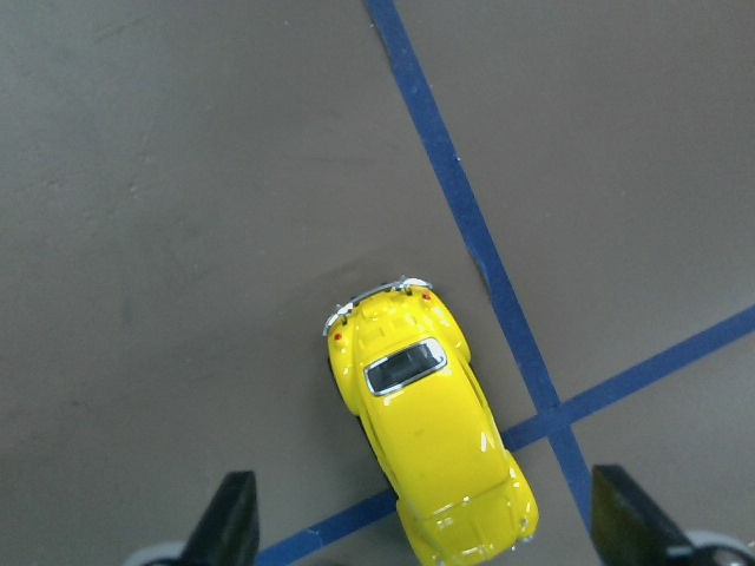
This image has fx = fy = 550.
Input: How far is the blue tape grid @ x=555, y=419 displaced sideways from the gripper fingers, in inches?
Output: Right: 2.2 inches
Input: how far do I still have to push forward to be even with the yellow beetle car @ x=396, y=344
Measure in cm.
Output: 1.7 centimetres
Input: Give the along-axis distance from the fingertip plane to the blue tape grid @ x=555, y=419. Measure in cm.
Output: 5.1 centimetres
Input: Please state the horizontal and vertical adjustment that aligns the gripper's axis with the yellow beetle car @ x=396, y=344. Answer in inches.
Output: Left: 0.3 inches; up: 1.4 inches
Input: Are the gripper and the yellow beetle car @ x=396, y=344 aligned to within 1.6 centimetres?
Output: Nope
